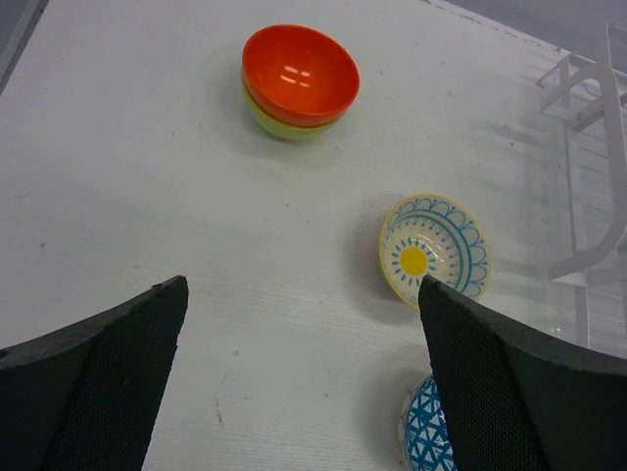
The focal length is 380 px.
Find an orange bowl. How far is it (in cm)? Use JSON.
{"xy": [301, 76], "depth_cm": 39.2}
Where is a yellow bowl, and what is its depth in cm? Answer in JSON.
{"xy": [292, 132], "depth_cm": 36.8}
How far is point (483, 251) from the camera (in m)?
0.385
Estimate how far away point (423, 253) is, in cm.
41.4
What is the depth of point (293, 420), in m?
0.341
